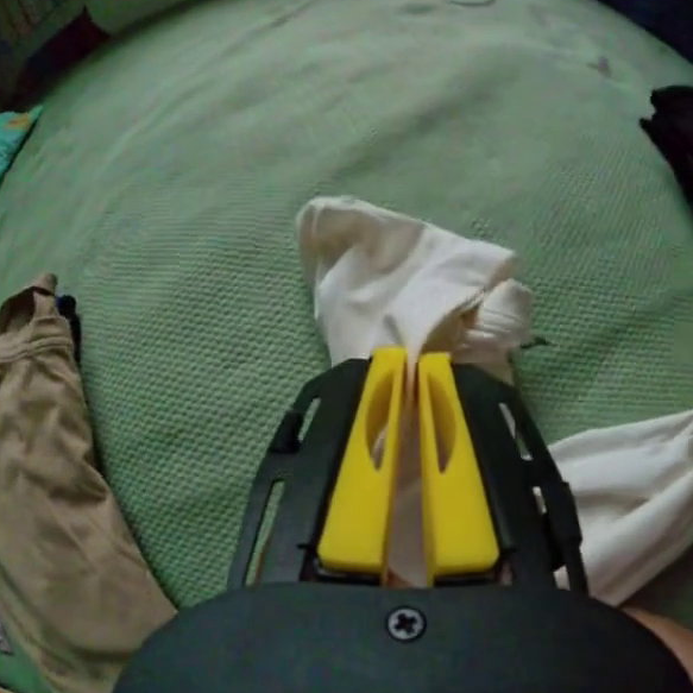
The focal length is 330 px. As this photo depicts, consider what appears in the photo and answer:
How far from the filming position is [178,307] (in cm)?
27.8

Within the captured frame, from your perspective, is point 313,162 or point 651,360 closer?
point 651,360

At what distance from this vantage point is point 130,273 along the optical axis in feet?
0.976

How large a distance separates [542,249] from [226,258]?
278 mm

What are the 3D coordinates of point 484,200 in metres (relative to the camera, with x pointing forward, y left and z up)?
(0.277, -0.123, 0.139)

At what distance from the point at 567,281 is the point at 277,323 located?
0.807ft

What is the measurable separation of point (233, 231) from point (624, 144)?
18.16 inches

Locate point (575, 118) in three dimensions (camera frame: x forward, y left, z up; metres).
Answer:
(0.298, -0.268, 0.298)

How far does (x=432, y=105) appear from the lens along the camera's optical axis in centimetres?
32.2

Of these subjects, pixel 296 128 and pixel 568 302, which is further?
pixel 296 128

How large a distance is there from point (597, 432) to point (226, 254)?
0.344 metres

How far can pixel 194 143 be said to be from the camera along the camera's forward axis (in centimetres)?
34.9

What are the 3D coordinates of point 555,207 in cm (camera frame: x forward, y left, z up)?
(26.3, -19.3, 13.9)

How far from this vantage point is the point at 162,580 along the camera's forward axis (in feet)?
0.721

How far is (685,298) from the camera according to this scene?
0.701 ft

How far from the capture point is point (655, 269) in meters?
0.228

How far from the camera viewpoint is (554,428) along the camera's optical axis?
0.214 m

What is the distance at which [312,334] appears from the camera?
261 mm

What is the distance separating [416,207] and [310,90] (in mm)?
239

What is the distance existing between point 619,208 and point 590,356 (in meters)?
0.176

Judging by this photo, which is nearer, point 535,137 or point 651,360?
point 651,360
